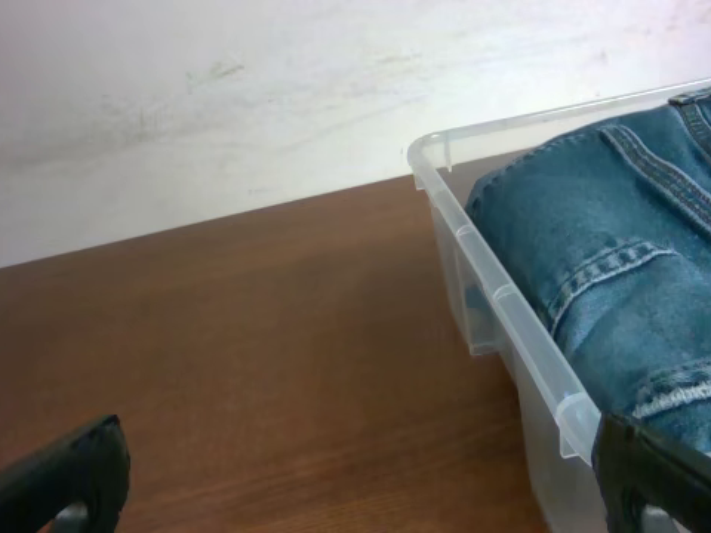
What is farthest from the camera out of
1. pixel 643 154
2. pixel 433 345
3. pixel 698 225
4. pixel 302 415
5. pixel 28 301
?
pixel 28 301

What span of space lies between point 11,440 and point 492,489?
345 millimetres

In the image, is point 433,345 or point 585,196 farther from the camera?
point 433,345

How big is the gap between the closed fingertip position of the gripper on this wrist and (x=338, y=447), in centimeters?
21.9

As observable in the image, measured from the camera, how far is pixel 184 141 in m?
0.580

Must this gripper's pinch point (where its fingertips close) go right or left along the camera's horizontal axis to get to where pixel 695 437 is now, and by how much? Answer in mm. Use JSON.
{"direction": "right", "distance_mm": 88}

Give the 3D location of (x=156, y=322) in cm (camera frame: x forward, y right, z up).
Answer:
(45.5, -18.7, -5.2)

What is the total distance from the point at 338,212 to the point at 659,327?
1.480ft

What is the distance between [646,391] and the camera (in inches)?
5.33

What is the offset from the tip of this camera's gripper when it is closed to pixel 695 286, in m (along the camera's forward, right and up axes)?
(0.062, 0.113, 0.027)

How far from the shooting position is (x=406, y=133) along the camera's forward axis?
608mm

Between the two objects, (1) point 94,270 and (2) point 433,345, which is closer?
(2) point 433,345

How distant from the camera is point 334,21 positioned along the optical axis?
0.531 meters

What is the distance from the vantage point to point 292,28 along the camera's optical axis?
0.530 m

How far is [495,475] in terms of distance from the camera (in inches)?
10.41

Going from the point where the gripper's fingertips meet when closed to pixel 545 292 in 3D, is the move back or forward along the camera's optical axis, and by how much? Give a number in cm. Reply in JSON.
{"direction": "forward", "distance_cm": 9.4}

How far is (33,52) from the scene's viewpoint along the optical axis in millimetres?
514

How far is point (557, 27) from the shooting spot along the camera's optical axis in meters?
0.561

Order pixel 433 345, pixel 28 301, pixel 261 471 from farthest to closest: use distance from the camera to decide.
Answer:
pixel 28 301 → pixel 433 345 → pixel 261 471

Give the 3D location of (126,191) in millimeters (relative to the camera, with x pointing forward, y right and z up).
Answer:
(602, -285, 93)

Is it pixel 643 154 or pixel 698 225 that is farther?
pixel 643 154

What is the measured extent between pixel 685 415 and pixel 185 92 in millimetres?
564

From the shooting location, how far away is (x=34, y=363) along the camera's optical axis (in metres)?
0.434

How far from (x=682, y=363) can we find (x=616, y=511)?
0.237ft

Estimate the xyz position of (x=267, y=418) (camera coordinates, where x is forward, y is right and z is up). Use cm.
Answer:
(33.1, -6.0, -10.4)

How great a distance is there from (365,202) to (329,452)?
1.151 ft

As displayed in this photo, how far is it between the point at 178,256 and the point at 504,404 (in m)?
0.405
